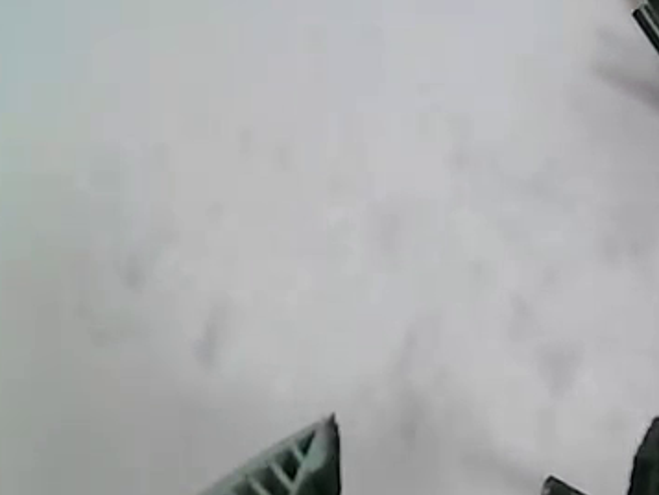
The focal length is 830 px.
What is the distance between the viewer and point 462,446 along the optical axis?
177mm

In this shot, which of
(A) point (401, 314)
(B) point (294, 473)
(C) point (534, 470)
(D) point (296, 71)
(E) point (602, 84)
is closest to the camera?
(B) point (294, 473)

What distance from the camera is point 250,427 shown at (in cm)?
19.0

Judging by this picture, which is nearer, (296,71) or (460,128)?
(460,128)

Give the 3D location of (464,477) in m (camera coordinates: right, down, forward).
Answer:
(0.029, 0.049, 0.174)

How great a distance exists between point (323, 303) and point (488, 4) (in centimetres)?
10.1

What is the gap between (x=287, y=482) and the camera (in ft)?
0.36

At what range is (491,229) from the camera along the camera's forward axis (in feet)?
0.66

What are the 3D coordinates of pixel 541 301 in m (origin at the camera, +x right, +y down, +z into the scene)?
(0.049, 0.013, 0.189)

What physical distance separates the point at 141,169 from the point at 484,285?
101mm

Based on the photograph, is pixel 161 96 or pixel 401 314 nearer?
pixel 401 314

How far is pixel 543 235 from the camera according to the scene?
19.8cm

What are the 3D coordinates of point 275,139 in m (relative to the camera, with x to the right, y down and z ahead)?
(-0.014, -0.029, 0.229)

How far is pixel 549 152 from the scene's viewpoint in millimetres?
209

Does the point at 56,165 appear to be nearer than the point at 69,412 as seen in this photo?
No

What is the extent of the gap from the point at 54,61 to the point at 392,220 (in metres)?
0.12

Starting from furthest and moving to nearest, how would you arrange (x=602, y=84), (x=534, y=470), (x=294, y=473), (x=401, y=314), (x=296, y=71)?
(x=296, y=71) > (x=602, y=84) > (x=401, y=314) > (x=534, y=470) > (x=294, y=473)

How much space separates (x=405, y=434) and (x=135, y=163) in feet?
0.36

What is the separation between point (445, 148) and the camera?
0.22 m

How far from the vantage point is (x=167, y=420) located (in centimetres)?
19.5

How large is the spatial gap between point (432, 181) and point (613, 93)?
0.05 m

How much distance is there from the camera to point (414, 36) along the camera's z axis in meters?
0.24

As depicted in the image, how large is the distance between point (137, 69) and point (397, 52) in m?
0.08
